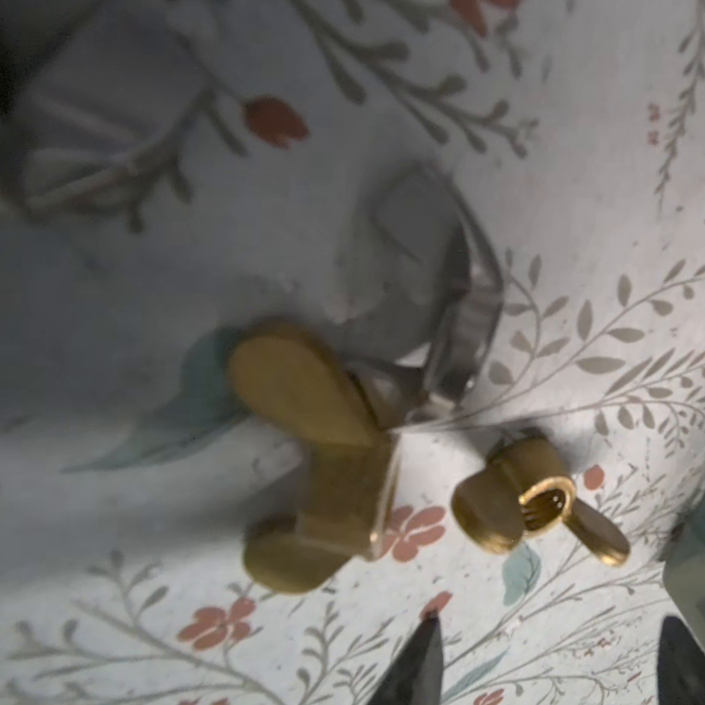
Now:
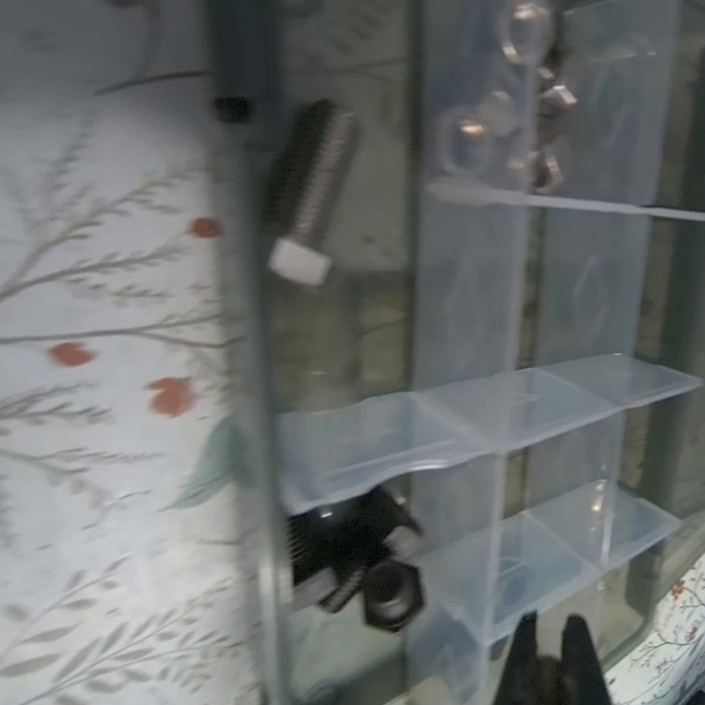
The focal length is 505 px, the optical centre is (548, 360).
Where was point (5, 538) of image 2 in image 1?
[663, 176]
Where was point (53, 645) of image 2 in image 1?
[624, 348]
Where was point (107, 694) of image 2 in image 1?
[625, 428]
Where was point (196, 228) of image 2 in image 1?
out of view
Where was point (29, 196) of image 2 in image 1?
out of view
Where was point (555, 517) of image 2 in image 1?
out of view
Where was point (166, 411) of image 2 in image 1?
out of view
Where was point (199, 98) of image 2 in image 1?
out of view
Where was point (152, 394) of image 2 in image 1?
out of view
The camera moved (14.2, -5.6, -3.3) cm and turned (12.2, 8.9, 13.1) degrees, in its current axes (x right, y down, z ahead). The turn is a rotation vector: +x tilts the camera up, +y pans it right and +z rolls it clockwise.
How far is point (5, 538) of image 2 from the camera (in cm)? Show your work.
Same point in image 1: (663, 176)
Lens distortion: small, but non-square pixels can throw off triangulation
Estimated depth ≈ 13.0 cm
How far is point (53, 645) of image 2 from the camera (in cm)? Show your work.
Same point in image 1: (624, 348)
Lens distortion: small, but non-square pixels can throw off triangulation
Estimated depth ≈ 14.2 cm
